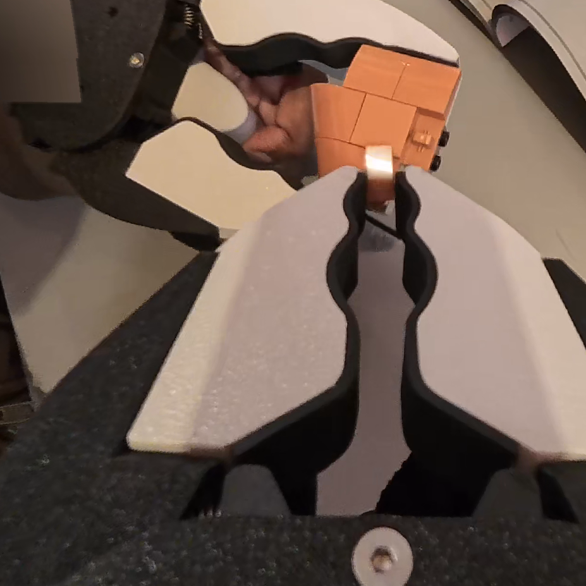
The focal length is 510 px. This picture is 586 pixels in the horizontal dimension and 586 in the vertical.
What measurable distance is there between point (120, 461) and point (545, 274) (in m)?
0.071

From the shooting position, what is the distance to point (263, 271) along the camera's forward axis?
94 mm

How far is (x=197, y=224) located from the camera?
0.543 feet

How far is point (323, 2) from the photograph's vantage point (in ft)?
0.503

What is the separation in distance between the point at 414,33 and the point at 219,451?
133mm

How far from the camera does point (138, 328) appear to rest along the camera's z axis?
0.285 feet

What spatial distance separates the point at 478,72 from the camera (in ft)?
0.814

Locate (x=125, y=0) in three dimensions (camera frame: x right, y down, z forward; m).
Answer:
(-0.057, -0.104, 0.176)

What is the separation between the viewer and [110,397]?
78 millimetres

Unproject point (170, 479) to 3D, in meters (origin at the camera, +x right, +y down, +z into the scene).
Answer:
(-0.013, 0.021, 0.069)

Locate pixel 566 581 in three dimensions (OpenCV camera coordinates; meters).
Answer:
(0.027, 0.027, 0.051)

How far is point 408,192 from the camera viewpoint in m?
0.111

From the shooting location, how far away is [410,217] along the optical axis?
10.9 centimetres

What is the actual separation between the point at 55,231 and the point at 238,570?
1.025ft

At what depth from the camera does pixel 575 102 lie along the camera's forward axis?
0.756 ft
